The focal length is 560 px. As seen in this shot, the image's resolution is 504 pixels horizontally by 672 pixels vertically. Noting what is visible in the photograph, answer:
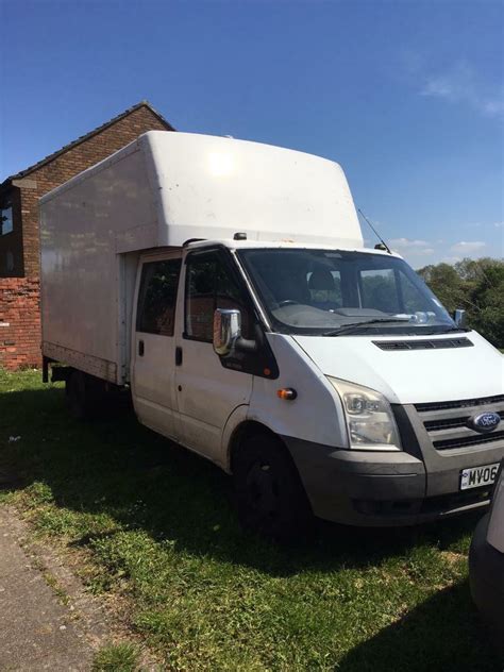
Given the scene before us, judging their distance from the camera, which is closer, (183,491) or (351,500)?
(351,500)

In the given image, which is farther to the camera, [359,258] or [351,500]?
[359,258]

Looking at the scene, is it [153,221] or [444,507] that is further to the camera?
[153,221]

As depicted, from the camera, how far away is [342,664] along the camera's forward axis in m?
2.68

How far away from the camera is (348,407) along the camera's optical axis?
3.28 meters

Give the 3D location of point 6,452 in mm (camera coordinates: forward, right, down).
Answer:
(6547, -2875, 1366)

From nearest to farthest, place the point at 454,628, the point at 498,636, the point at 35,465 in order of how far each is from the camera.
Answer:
1. the point at 498,636
2. the point at 454,628
3. the point at 35,465

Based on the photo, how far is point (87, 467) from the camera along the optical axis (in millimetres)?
5676

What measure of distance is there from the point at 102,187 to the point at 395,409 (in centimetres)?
410

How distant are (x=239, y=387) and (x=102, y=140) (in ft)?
60.9

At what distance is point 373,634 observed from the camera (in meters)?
2.88

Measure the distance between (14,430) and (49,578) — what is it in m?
4.27

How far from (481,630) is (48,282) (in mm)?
6981

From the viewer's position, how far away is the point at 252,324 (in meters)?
3.90

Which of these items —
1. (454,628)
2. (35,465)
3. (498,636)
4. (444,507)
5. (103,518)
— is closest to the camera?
(498,636)

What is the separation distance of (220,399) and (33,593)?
175 centimetres

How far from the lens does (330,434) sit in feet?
10.8

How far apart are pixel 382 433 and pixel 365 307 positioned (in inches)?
55.8

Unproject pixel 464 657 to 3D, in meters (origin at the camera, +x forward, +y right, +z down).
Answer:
(2.67, 1.01, 1.54)

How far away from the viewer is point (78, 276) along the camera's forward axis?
6.77m

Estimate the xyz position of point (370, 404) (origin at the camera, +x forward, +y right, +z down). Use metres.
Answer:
(3.27, 0.69, 0.40)

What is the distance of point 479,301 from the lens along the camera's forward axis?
2012 centimetres

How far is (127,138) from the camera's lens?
811 inches
